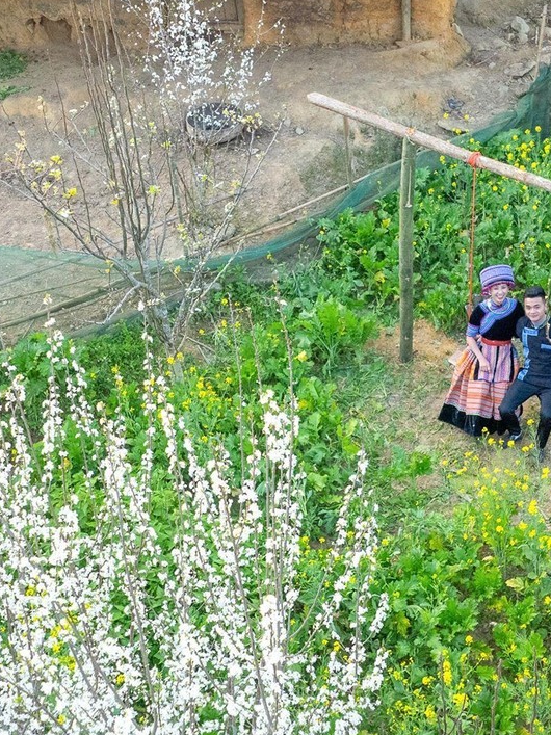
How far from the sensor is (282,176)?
8641 mm

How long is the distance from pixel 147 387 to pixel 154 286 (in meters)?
2.20

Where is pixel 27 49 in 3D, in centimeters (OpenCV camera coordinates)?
(-284, -364, 1086)

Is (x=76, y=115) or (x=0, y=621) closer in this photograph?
(x=0, y=621)

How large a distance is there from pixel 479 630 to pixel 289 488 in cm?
171

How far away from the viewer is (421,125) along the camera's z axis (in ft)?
29.5

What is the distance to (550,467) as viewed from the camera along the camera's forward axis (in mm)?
5707

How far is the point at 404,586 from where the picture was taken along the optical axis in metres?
4.83

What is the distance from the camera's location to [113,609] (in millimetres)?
4818

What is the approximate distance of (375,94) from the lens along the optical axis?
30.2 feet

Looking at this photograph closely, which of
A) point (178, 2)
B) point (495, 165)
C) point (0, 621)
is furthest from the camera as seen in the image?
point (178, 2)

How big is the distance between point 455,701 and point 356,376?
291 centimetres

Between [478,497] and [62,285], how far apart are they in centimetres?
330

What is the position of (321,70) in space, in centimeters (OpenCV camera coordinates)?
(47, -304, 971)

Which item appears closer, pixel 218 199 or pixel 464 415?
pixel 464 415

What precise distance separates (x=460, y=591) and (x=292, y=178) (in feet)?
15.6

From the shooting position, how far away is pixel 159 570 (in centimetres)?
505

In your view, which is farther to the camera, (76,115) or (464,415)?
(76,115)

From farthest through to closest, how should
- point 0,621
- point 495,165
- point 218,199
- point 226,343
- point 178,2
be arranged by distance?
point 178,2
point 218,199
point 226,343
point 495,165
point 0,621

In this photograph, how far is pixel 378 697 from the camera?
4.43m

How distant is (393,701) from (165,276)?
12.6ft

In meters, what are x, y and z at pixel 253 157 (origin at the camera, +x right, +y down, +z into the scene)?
(-0.21, -1.98, 8.93)

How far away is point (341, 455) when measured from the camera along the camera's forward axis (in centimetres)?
584
